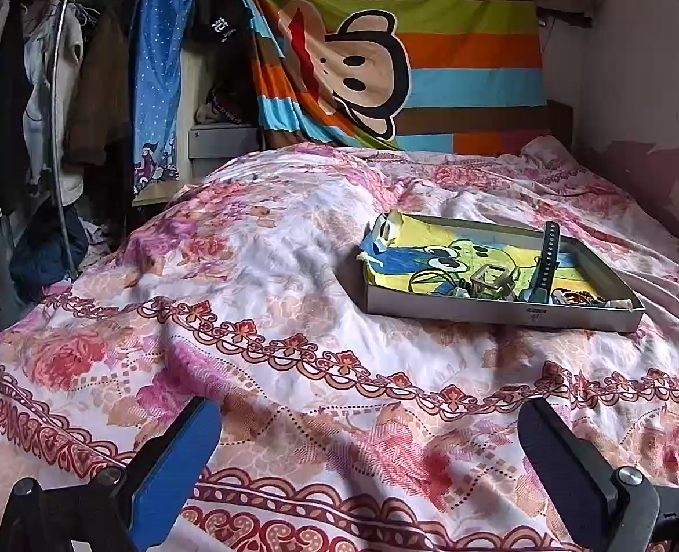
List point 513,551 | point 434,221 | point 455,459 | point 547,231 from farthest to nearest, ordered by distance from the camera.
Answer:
1. point 434,221
2. point 547,231
3. point 455,459
4. point 513,551

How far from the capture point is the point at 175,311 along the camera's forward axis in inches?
12.06

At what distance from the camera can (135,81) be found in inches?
35.41

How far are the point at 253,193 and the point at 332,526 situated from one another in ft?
1.80

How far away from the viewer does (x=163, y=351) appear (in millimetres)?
272

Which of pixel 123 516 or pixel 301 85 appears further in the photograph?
pixel 301 85

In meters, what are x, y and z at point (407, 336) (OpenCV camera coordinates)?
(0.068, 0.061, 0.353)

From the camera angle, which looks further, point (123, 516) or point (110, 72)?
point (110, 72)

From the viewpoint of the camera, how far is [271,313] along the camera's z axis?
1.111 ft

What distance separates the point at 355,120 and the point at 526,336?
1454 mm

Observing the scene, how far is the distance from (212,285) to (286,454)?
0.25 meters

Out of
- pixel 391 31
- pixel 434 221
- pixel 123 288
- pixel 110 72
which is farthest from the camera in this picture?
pixel 391 31

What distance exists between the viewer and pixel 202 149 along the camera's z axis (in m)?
1.44

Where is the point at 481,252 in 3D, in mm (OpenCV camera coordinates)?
(220, -39, 525)

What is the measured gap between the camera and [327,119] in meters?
1.47

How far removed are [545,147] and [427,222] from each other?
1292mm

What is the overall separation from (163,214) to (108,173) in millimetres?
732

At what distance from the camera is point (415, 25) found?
1.39 meters

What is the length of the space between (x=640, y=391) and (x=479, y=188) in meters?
1.00

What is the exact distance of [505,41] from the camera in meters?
1.39

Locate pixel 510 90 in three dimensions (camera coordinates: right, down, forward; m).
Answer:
(0.839, -0.961, 1.484)

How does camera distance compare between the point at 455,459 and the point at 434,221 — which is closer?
the point at 455,459

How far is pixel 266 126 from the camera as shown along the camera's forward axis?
4.131 ft
